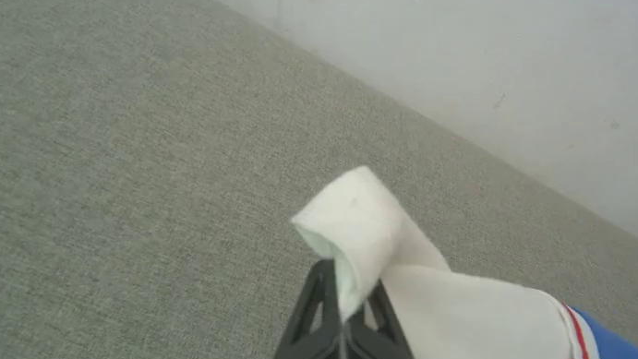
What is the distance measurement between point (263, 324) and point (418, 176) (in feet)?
0.541

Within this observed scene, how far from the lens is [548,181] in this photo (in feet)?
1.827

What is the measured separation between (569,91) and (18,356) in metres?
0.511

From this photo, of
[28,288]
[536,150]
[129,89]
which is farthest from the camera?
[536,150]

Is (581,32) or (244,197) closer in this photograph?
(244,197)

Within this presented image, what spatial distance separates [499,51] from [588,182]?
0.703 feet

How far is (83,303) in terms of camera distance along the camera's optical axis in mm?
173

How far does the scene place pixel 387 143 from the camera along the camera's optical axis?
329 mm

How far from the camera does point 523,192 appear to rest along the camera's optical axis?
0.377 metres

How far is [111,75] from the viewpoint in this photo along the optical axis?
259 millimetres

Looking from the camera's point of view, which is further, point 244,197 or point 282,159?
point 282,159

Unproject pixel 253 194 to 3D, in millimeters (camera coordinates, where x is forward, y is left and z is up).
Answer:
(239, 33, -8)

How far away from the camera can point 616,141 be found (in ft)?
1.635

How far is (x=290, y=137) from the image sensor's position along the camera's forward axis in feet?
0.929

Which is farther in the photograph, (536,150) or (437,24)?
(536,150)

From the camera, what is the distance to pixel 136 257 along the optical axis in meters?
0.192

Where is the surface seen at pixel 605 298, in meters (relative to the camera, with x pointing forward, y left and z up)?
(0.312, -0.208, -0.087)

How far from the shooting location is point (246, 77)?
0.311 metres

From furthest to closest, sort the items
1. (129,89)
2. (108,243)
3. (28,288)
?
1. (129,89)
2. (108,243)
3. (28,288)

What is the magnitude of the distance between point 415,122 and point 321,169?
0.144m

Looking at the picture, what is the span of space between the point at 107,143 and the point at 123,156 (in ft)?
0.034

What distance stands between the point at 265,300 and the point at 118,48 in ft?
0.574

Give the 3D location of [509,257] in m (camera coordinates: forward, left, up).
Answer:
(0.292, -0.126, -0.052)
